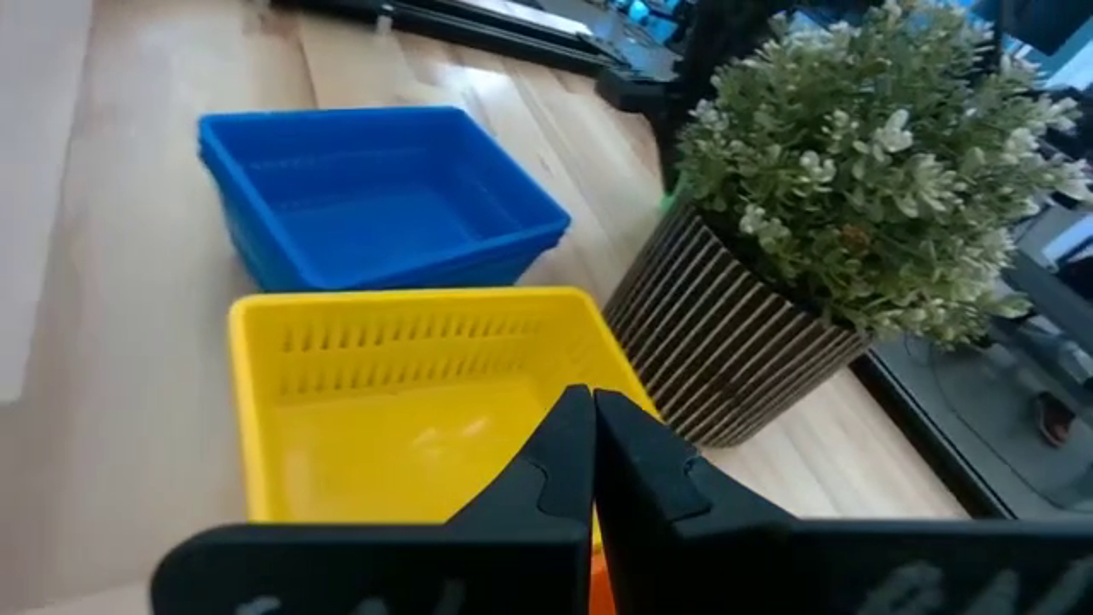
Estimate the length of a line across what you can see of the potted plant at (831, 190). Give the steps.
Actual size ≈ 13.6 cm
Opposite edges: (766, 42), (893, 331)
Size in pixels = √((893 - 766)² + (331 - 42)²) = 316 px
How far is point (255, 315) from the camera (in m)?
0.188
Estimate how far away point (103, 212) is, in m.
0.275
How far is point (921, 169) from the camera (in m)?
0.202
